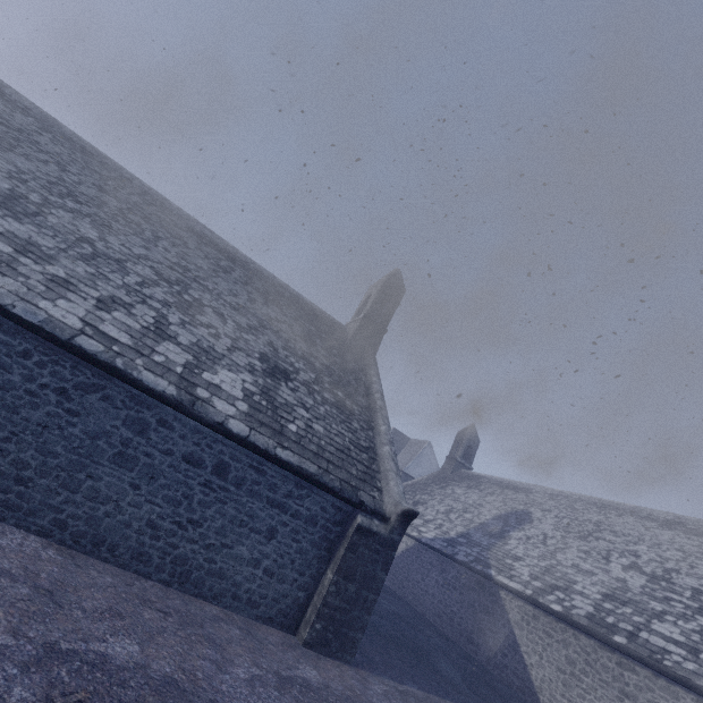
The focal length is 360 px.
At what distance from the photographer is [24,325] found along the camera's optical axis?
20.1 feet

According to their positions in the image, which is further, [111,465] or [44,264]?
[44,264]

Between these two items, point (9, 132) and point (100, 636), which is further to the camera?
point (9, 132)

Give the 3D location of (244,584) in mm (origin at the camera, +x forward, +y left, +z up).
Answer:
(7064, 2101, -4584)

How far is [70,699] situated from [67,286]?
22.0ft

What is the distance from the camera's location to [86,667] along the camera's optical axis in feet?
12.7

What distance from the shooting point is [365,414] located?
11.3 meters

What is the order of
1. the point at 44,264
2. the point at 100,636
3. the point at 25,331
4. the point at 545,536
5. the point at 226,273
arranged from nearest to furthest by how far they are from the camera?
the point at 100,636 → the point at 25,331 → the point at 44,264 → the point at 226,273 → the point at 545,536

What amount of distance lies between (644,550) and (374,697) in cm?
1420

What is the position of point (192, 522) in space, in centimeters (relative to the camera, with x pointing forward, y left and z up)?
(686, 302, -325)

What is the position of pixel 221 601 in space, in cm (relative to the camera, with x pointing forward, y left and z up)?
(686, 247, -478)

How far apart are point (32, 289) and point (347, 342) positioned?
9.89 meters

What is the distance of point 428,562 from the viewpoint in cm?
1823

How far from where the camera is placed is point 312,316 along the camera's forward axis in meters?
14.4

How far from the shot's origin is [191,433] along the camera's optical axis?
708cm

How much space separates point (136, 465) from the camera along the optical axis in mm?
6625

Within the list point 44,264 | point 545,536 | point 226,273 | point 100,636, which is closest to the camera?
point 100,636

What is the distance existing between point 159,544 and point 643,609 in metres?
14.7

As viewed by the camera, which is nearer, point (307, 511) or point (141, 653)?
point (141, 653)

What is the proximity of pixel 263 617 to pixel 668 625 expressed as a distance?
40.2 feet

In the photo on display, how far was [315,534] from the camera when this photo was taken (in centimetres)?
780

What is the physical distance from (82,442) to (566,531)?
64.7 ft

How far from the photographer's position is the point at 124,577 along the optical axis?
605cm
